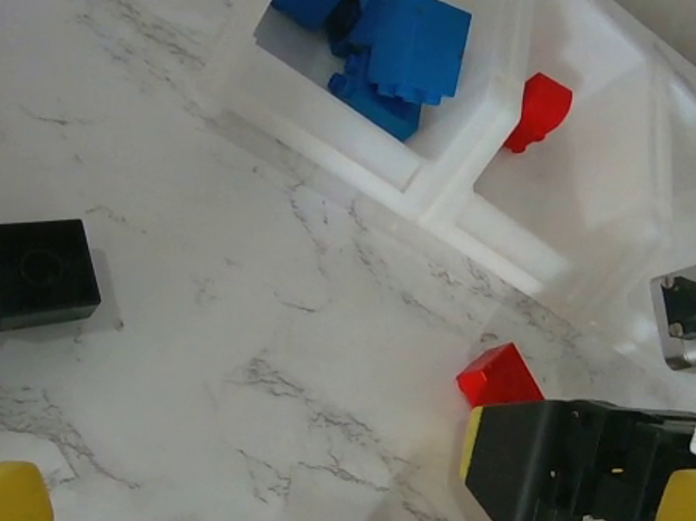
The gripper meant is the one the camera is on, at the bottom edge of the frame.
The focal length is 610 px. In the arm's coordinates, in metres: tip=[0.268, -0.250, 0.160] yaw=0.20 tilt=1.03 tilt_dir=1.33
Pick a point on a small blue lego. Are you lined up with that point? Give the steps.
Small blue lego: pixel (398, 116)
Spot straight below the gripper: (106, 517)
Offset right in the picture ~ 0.102 m
Offset up in the picture ~ 0.193 m
Picture right, in the arm's axes = (cos(yaw), sin(yaw)) = (cos(0.20), sin(0.20)) = (0.980, 0.199)
Picture up, in the arm's axes = (-sin(yaw), cos(yaw)) = (-0.199, 0.980)
Move = offset right * picture right + offset up * picture up = 0.102 * (0.980, 0.199) + 0.193 * (-0.199, 0.980) = (0.062, 0.209) m
Goal = tip + move = (0.268, -0.250) + (0.062, 0.209) = (0.330, -0.041) m
Distance to move = sqrt(0.062**2 + 0.209**2) = 0.218 m
Lined up (within 0.02 m)? 0.218 >= 0.02, so no
